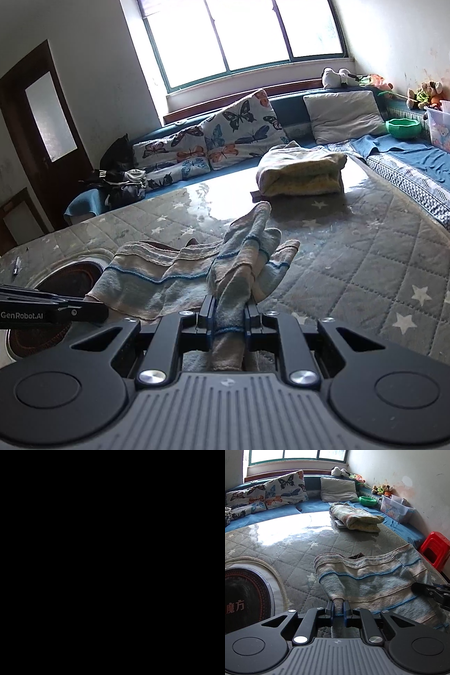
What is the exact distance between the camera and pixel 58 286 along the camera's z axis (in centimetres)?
42.8

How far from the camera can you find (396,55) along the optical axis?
1.498 m

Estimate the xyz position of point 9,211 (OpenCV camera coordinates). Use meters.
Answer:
(-2.608, -0.210, 2.291)

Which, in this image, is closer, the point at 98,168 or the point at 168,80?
the point at 98,168

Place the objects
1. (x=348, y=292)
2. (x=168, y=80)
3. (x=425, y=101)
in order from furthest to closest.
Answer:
1. (x=168, y=80)
2. (x=425, y=101)
3. (x=348, y=292)

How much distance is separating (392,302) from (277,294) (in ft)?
0.415

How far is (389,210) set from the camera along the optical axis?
0.336 metres

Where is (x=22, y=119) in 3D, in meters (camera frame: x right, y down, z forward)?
(-2.463, -1.337, 2.211)

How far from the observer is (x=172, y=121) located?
7.640ft

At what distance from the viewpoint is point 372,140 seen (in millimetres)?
1491

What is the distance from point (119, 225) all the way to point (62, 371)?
57.3 cm

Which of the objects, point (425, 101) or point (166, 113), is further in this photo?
point (166, 113)

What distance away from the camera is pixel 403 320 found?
0.611 feet

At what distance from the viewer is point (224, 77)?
2.562 m

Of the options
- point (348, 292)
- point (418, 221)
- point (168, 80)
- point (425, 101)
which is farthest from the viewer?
point (168, 80)

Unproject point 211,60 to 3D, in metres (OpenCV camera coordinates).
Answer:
(-0.163, -1.973, 2.624)

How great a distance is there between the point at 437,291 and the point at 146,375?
281 mm

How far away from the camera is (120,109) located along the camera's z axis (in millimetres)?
2131

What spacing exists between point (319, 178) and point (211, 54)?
9.616 feet

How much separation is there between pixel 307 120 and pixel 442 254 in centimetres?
197.8

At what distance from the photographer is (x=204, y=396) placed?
49mm

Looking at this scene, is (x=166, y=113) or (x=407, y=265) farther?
(x=166, y=113)

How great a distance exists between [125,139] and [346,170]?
205.9cm
